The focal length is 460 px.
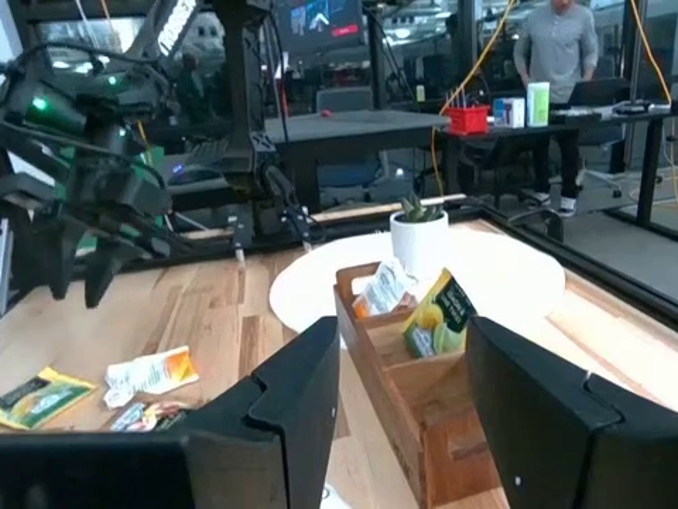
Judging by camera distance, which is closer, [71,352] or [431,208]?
[71,352]

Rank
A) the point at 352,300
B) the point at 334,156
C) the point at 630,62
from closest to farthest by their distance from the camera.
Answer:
1. the point at 352,300
2. the point at 334,156
3. the point at 630,62

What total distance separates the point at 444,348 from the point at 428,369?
29mm

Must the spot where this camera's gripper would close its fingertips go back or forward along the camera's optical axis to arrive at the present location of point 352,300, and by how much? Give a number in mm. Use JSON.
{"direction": "forward", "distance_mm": 363}

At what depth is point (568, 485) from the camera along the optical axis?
62 millimetres

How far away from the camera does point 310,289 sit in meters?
0.590

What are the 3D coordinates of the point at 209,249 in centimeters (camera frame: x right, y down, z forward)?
(-20.6, -0.8, 74.9)

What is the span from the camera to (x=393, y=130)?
1.069 metres

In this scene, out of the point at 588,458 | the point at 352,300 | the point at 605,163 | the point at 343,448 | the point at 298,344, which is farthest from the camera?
the point at 605,163

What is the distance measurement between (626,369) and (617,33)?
4053 millimetres

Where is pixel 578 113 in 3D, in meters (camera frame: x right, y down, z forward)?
(1.297, -0.761, 2.388)

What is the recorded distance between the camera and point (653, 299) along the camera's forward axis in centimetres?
44.0

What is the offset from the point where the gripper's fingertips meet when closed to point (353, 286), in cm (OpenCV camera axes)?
(-0.1, 1.4, 36.5)

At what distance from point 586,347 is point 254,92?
55.5 centimetres

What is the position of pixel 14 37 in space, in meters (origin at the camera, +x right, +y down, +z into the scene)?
(-2.062, -1.383, 3.024)

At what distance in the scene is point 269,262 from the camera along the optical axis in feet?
2.330

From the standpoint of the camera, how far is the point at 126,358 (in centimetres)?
48.3

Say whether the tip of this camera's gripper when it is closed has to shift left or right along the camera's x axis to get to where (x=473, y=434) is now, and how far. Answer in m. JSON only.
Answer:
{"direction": "right", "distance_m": 0.061}

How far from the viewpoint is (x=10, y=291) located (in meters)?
0.689

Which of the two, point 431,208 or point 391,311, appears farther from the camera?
point 431,208

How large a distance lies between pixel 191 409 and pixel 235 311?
180 mm

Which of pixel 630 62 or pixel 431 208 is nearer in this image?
pixel 431 208

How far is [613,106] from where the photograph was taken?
8.351 ft

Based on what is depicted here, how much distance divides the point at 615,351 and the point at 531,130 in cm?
220.5

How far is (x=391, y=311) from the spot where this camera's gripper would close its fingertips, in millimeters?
303

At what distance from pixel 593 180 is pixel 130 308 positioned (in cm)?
419.9

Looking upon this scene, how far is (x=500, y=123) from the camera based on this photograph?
2.416 meters
